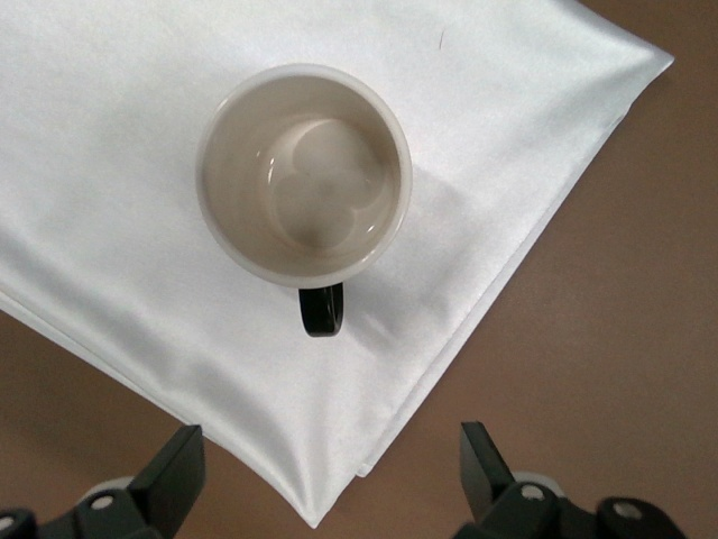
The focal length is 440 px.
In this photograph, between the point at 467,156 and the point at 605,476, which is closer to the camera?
the point at 467,156

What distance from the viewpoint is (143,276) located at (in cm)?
27.5

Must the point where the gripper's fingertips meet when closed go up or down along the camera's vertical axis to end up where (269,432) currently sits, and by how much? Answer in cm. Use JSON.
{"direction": "down", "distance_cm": 4.5}

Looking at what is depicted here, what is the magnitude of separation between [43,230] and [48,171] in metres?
0.038

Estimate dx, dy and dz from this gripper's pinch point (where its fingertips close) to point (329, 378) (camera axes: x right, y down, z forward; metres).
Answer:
(-0.010, 0.009, 0.114)

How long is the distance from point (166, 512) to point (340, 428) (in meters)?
0.168

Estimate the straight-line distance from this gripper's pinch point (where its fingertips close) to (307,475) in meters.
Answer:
0.138

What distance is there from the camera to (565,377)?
0.922 ft

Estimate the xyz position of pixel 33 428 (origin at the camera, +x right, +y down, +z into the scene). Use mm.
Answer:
(-229, 109, 299)

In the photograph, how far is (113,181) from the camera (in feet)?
0.888

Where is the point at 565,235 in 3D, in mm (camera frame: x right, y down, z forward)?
(128, -23, 270)

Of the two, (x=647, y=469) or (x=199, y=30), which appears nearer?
(x=199, y=30)

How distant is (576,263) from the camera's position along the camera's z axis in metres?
0.272

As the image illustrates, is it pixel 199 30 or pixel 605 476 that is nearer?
pixel 199 30

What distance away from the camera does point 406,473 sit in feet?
0.962

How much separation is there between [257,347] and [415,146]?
0.525 ft

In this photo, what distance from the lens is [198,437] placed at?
0.144 metres

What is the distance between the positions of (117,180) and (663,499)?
413 mm

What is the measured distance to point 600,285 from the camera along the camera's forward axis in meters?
0.273

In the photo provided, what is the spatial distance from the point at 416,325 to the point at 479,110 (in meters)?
0.135

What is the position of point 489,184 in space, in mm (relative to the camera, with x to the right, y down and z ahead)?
(77, -52, 262)

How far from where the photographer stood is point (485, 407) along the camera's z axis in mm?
285

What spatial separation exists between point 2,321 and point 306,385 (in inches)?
8.32

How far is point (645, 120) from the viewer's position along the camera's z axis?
25.9 cm

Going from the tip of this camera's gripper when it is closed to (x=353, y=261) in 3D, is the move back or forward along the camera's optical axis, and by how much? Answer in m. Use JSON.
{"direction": "forward", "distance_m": 0.064}
